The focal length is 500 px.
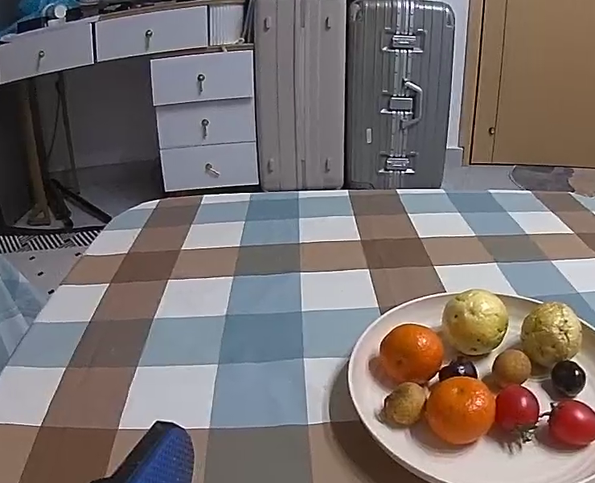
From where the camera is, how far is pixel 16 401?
328 mm

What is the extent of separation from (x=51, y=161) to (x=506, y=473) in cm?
232.8

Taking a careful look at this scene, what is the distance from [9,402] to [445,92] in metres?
1.58

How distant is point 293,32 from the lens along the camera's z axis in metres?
1.51

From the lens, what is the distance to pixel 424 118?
5.323ft

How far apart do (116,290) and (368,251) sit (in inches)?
10.28

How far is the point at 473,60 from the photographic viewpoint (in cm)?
204.0

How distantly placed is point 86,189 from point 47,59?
0.77 m

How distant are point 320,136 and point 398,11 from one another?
49.8cm

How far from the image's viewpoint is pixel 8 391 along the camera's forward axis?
337 millimetres

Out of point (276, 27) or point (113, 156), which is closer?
point (276, 27)

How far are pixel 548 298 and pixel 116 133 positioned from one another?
6.807ft

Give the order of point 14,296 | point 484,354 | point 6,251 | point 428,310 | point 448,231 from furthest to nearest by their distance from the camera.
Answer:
point 6,251 → point 14,296 → point 448,231 → point 428,310 → point 484,354

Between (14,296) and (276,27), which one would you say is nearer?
(14,296)

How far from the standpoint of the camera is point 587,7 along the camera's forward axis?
1890 mm

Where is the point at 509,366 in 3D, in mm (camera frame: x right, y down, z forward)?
(139, 82, 298)

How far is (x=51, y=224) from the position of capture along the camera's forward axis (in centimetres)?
184.9

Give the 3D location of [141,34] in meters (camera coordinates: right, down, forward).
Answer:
(-0.545, -0.691, 1.507)

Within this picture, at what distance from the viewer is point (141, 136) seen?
2124mm

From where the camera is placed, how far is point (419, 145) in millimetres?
1669

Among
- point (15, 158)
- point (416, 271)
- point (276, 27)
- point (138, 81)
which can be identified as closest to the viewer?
point (416, 271)

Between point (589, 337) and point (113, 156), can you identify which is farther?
point (113, 156)

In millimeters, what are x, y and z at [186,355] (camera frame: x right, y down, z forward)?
(-89, 86, 372)
